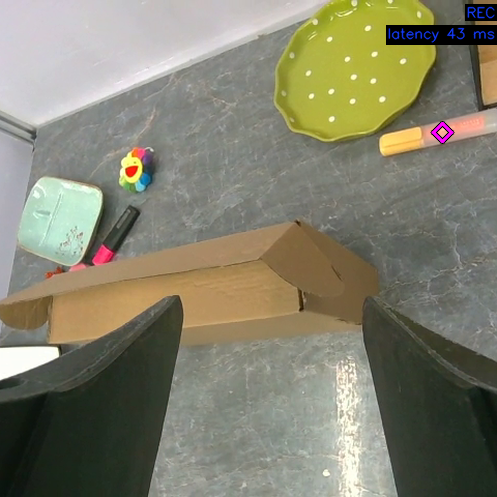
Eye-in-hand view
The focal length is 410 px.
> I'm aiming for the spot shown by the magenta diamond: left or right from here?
right
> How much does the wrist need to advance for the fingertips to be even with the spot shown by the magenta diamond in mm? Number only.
268
